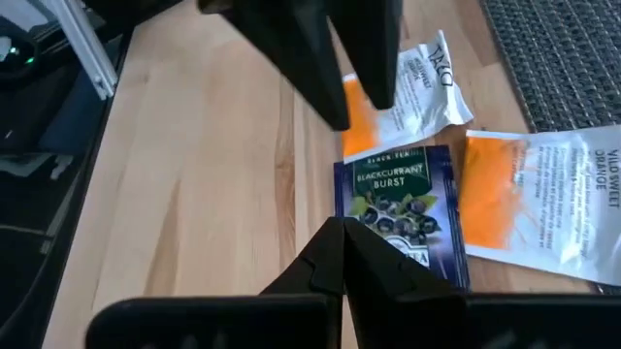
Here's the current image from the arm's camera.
the spot at pixel (494, 245) depth from viewpoint (cm):
14
the dark blue blackcurrant sachet near (400, 210) z distance from camera (cm):
16
camera-nearest of the spot at pixel (132, 136) and the spot at pixel (564, 171):
spot at pixel (564, 171)
estimated depth of the spot at pixel (189, 191) (cm):
24
